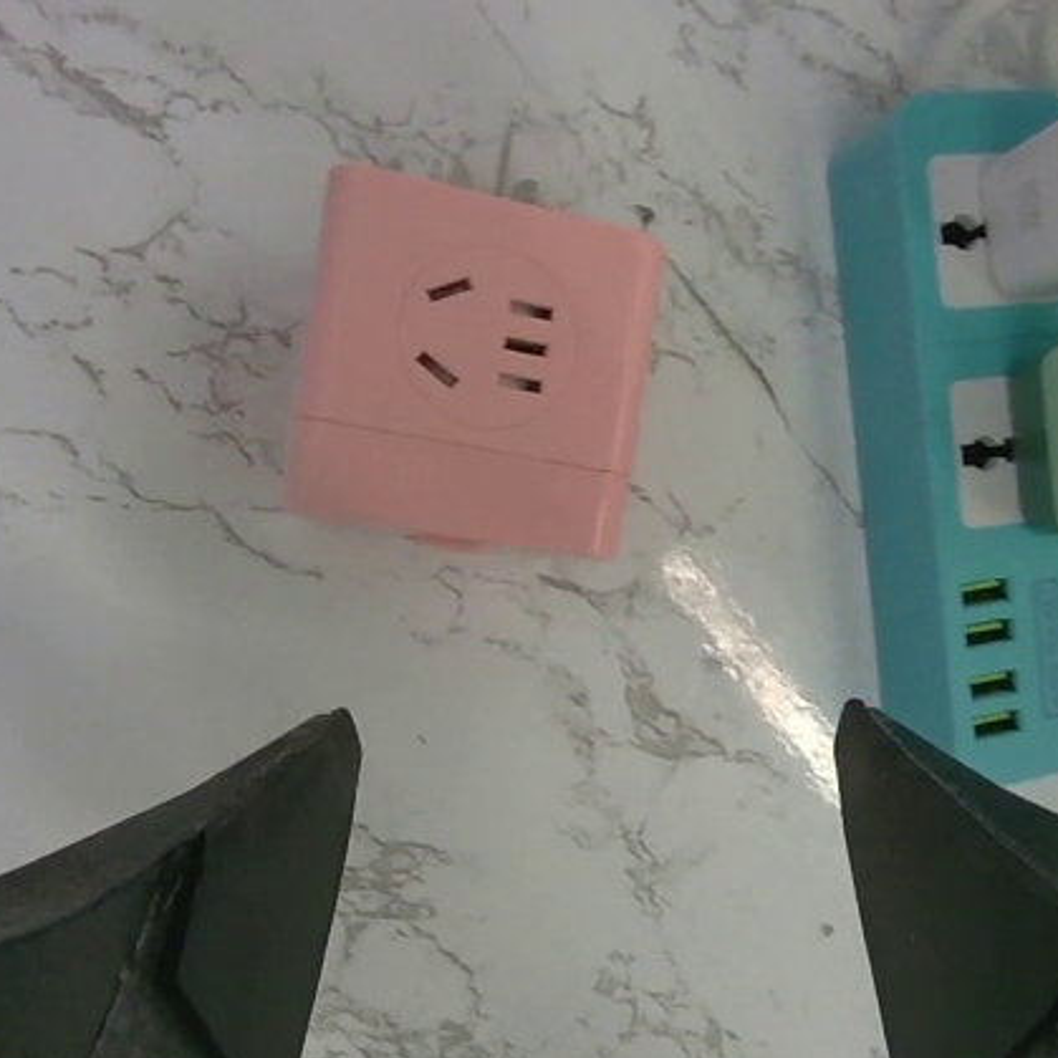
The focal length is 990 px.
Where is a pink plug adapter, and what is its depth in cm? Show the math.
Position in the image: (481, 326)
Opposite edges: (444, 541), (502, 198)
Size in the image = sqrt((502 - 444)**2 + (541 - 198)**2) = 348 px
Real size ~ 5.9 cm
Depth = focal length * real size / size in the image = 990 * 5.9 / 348 = 16.8 cm
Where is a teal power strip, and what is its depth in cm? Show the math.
Position in the image: (998, 607)
Opposite edges: (946, 94), (1015, 780)
Size in the image = sqrt((1015 - 946)**2 + (780 - 94)**2) = 689 px
Real size ~ 15.7 cm
Depth = focal length * real size / size in the image = 990 * 15.7 / 689 = 22.6 cm
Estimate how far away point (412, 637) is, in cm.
22.7
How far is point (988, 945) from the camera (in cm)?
9.1
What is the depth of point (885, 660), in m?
0.250
